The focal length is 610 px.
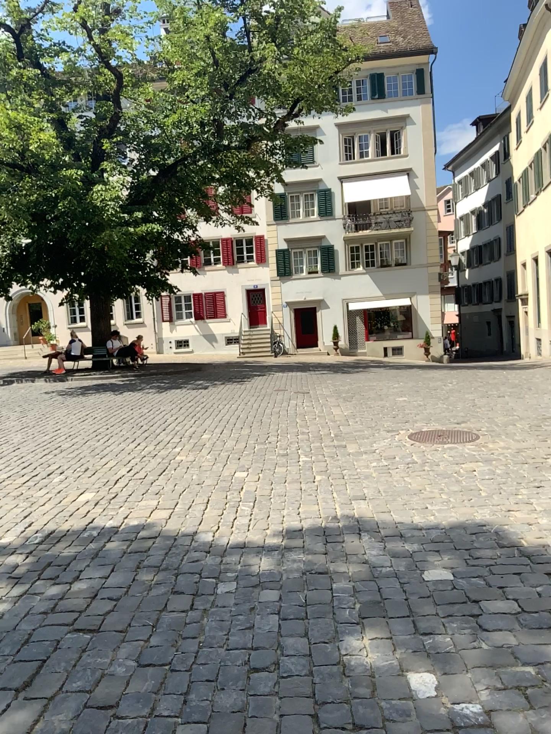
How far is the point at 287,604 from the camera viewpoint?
3.19m

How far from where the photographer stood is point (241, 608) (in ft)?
10.4

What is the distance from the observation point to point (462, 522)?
4.20 meters

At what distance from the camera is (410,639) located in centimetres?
282

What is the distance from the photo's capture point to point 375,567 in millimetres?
3588

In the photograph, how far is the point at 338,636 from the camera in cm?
287

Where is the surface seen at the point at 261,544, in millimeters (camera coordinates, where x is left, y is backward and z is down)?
(101, -4031, 1181)

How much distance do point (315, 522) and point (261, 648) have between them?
5.41 ft

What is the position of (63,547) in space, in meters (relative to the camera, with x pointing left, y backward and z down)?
(1.46, -4.20, 1.25)

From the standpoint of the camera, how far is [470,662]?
2.62 m

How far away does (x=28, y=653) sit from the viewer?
2850 millimetres

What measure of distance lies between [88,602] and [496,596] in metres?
2.16

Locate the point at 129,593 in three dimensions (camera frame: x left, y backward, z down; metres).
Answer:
(0.82, -3.42, 1.27)

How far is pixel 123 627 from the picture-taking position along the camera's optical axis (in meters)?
3.04

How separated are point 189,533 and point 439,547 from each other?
5.57ft
